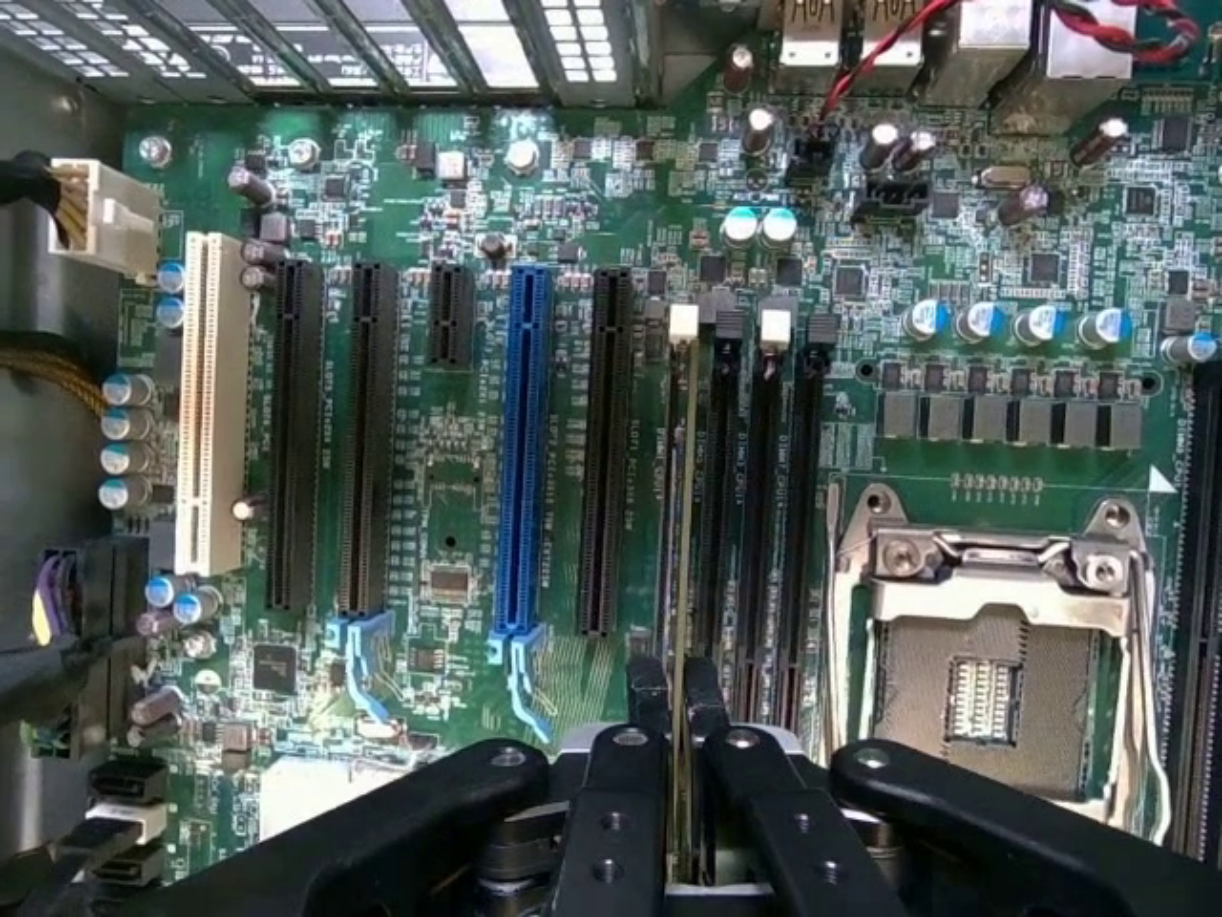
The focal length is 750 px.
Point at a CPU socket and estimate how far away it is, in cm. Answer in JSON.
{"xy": [984, 669], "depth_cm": 18.2}
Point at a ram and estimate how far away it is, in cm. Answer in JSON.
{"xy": [680, 497], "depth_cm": 18.6}
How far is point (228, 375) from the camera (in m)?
0.190
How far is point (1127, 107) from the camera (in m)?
0.177
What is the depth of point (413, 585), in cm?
19.7
